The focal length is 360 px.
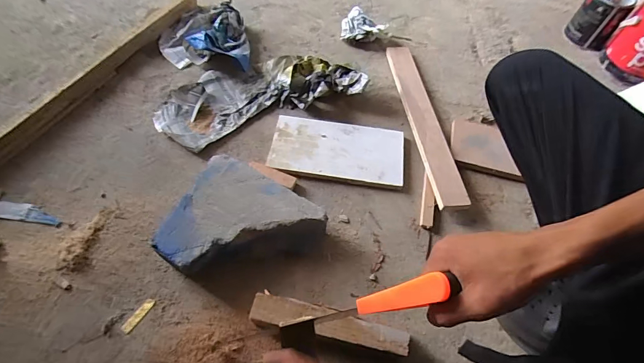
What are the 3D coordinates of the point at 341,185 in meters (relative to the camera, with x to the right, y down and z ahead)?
(0.040, 0.008, 0.705)

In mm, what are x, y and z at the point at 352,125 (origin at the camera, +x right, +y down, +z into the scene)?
(66, -120, 766)

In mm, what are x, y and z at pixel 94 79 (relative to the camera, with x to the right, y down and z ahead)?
(-506, -226, 789)

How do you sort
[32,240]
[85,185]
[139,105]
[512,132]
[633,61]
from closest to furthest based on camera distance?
[512,132] < [32,240] < [85,185] < [139,105] < [633,61]

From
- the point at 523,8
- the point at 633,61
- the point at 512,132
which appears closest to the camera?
the point at 512,132

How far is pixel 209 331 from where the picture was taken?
55.8 centimetres

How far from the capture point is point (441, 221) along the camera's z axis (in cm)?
67.9

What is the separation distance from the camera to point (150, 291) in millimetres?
584

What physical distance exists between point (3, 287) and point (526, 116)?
32.83 inches

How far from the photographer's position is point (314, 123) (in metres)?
0.761

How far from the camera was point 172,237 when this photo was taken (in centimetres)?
55.8

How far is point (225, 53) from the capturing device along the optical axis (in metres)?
0.803

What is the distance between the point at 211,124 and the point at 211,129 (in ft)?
0.048

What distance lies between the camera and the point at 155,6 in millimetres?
942

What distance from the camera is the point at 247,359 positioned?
540 mm

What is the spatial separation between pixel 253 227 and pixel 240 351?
18.9 centimetres

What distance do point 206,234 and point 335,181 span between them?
26.8 centimetres

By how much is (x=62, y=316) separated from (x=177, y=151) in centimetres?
33.8

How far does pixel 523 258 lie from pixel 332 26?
83.9 centimetres

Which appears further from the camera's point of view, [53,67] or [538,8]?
[538,8]

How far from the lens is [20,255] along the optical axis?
1.969 feet

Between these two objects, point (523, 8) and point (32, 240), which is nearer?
point (32, 240)
